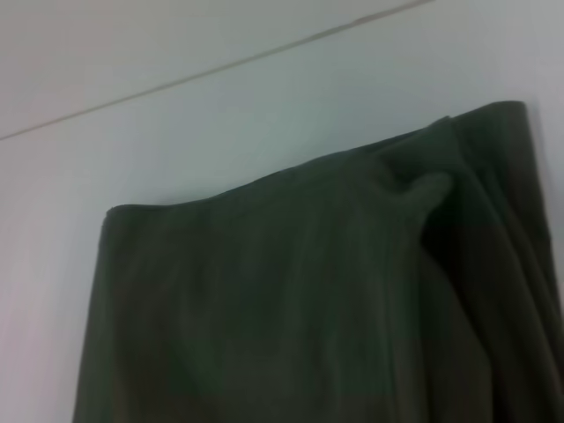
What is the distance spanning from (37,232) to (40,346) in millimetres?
100

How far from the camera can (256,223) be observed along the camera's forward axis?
30.0 centimetres

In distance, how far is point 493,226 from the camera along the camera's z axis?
22.8 centimetres

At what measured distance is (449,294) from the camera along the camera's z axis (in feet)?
0.750

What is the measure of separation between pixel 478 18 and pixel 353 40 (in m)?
0.071

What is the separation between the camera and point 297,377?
9.82 inches

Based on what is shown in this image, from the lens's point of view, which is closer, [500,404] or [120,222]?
[500,404]

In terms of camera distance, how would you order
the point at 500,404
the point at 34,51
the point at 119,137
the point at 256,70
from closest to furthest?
the point at 500,404 < the point at 256,70 < the point at 119,137 < the point at 34,51

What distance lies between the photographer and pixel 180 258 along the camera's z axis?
0.320 m

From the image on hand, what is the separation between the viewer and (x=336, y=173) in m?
0.277

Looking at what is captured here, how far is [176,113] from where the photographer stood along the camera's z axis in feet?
1.265

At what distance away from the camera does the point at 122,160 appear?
0.402 m

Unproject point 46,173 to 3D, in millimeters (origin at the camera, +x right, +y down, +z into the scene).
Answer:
(-205, -34, 457)

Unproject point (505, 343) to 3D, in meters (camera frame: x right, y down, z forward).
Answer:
(0.086, 0.051, 0.212)

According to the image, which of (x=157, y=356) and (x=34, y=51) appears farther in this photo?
(x=34, y=51)

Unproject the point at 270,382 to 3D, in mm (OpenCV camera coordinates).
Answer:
(-8, 82, 258)

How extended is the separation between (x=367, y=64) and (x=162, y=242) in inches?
6.35

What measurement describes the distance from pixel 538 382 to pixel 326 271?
0.102 m

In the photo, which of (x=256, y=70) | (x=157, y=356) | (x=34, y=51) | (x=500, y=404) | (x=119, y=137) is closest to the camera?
(x=500, y=404)

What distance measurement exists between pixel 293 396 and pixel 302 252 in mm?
70

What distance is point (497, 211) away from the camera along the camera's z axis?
0.757 feet

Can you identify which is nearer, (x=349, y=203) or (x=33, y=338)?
(x=349, y=203)

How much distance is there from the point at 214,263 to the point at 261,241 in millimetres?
34
